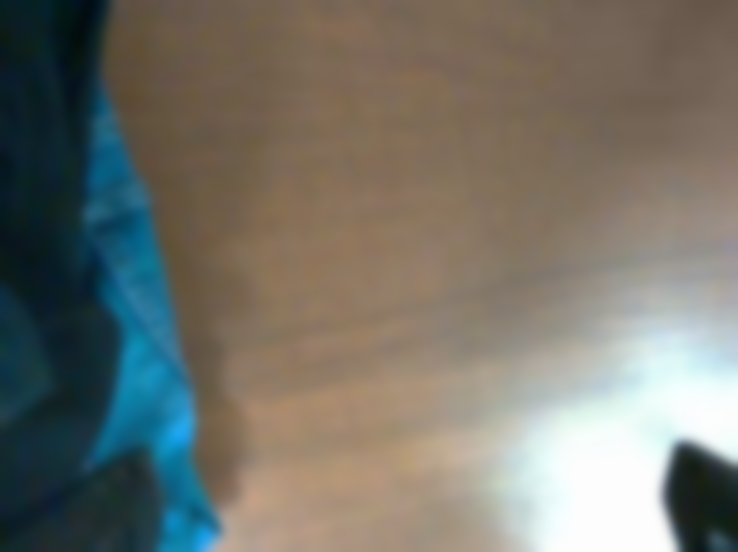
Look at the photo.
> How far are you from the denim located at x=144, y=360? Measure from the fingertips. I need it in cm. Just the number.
24.7
